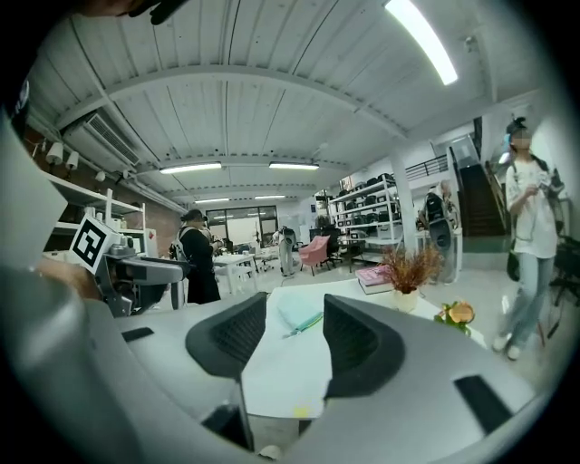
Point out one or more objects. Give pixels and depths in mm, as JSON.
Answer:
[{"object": "pouch", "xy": [288, 314], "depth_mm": 494}]

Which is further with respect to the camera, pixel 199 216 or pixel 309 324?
pixel 199 216

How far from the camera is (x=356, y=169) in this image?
3.336 m

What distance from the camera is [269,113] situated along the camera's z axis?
5.511ft

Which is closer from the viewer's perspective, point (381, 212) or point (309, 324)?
point (309, 324)

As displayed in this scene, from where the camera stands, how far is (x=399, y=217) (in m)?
2.604

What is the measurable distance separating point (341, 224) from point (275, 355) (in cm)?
409.0

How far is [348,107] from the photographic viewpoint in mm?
1429

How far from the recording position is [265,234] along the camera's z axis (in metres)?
4.992

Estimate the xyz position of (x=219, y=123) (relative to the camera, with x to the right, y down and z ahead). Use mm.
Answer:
(-1130, -1659, 1676)

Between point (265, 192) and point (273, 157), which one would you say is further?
point (265, 192)

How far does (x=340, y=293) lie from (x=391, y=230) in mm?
2452

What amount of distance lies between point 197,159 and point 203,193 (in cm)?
208.4

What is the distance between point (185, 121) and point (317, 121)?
82.76 inches

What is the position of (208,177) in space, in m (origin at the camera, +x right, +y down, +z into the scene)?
(-2.374, -1.504, 3.420)

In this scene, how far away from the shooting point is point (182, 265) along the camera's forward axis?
0.199 m

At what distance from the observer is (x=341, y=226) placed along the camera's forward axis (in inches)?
156.04

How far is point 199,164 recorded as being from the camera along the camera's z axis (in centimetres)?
210.8
